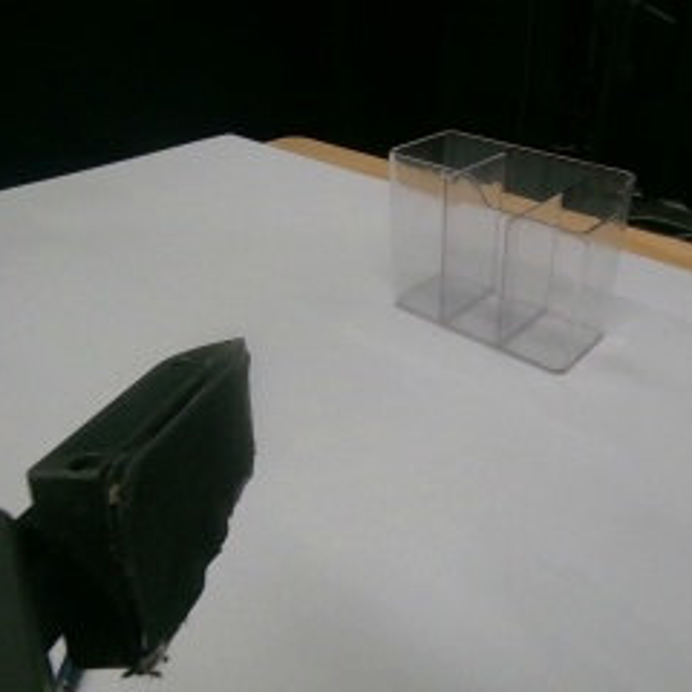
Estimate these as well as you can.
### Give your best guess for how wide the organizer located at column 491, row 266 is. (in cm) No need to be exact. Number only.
13

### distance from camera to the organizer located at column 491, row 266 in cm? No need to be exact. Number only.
35

